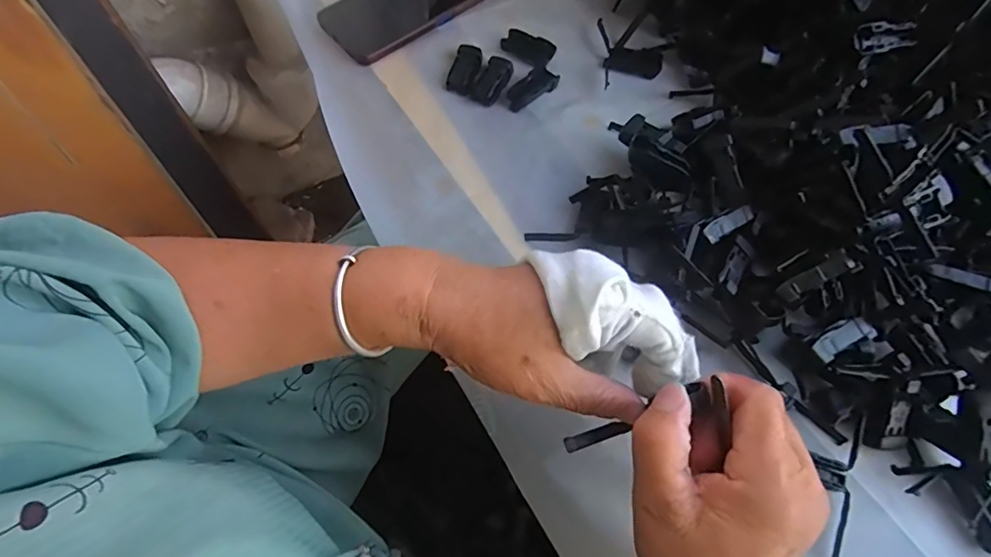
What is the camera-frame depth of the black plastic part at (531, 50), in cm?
45.2
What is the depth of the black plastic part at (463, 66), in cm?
44.1
